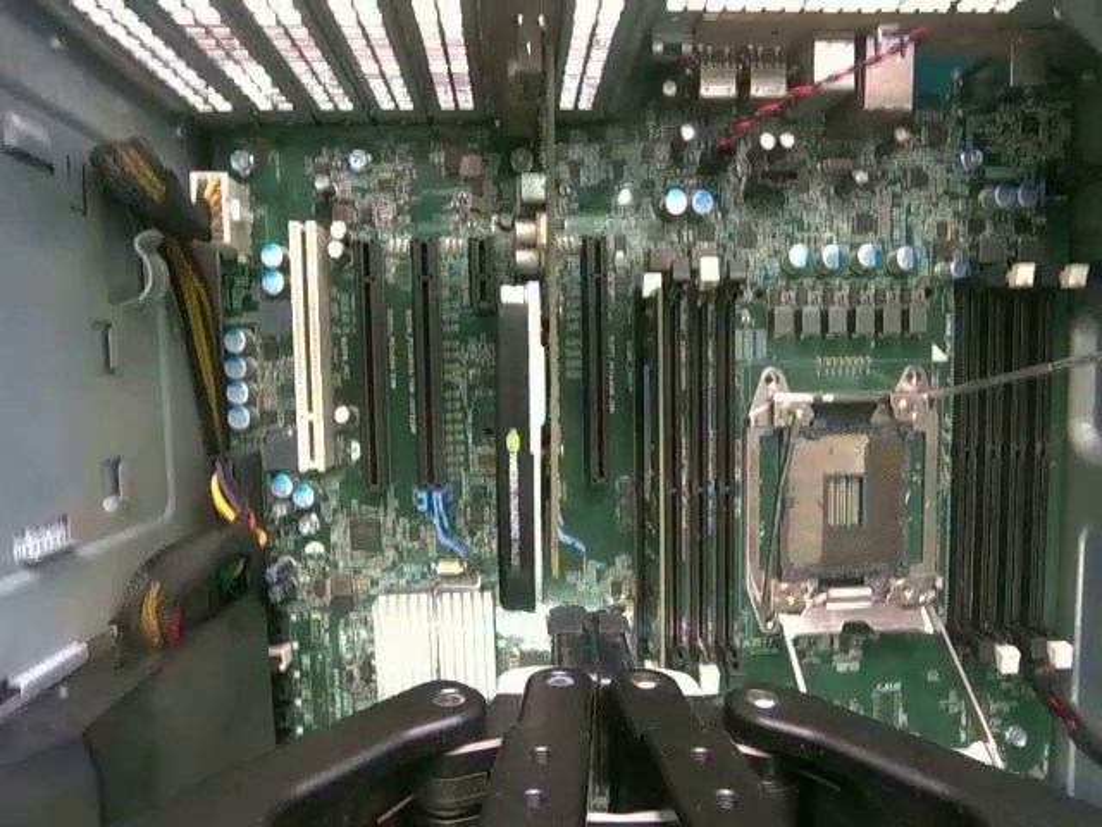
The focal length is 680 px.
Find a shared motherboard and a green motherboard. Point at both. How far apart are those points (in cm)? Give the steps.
Shared motherboard: pixel (741, 323), depth ~ 25.5 cm
Green motherboard: pixel (813, 188), depth ~ 25.3 cm
Gap in the image plane ~ 5.7 cm
Depth gap = 25.5 - 25.3 = 0.2 cm
Straight-line distance = sqrt(gap in the image plane**2 + depth gap**2) = sqrt(5.7**2 + 0.2**2) = 5.7 cm
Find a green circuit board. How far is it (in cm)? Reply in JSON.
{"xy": [441, 185], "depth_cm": 24.6}
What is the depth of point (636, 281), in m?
0.252
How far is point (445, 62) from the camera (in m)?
0.199
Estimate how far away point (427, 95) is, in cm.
22.2
